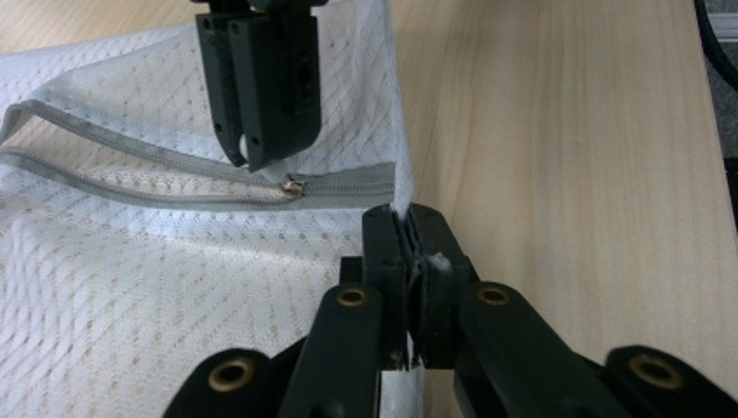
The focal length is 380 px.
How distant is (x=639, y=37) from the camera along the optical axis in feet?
0.452

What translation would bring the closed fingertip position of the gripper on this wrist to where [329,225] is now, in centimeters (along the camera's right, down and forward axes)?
(-2.1, -0.3, 0.1)

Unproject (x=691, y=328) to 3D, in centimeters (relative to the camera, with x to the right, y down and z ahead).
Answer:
(8.1, 3.0, 9.4)

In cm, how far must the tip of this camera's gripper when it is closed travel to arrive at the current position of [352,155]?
3.4

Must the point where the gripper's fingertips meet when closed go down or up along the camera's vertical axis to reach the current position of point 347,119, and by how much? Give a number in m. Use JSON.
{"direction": "up", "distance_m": 0.040}

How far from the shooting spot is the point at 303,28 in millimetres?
90

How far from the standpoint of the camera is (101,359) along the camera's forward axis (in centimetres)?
10.7

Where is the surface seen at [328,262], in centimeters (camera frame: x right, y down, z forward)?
(-1.2, 1.5, 10.9)

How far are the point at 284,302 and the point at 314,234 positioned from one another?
21 millimetres

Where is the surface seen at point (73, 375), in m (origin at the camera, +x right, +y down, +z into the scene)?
(-0.084, 0.047, 0.106)

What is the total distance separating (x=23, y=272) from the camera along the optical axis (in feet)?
0.418

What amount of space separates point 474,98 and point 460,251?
0.284ft

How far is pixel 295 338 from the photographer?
0.331ft

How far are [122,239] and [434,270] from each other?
0.378 ft

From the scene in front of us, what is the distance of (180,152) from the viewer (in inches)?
5.70

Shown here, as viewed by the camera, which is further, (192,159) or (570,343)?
(192,159)

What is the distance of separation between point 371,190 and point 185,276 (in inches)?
2.49

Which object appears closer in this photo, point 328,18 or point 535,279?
point 535,279

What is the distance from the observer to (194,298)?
0.111 meters

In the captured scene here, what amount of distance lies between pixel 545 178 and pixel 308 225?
76 millimetres

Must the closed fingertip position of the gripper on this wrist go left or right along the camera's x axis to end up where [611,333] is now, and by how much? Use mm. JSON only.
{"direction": "right", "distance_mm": 53}

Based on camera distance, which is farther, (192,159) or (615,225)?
(192,159)

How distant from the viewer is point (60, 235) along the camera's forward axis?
0.437ft

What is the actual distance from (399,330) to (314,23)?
7.3cm

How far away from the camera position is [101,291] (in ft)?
0.387
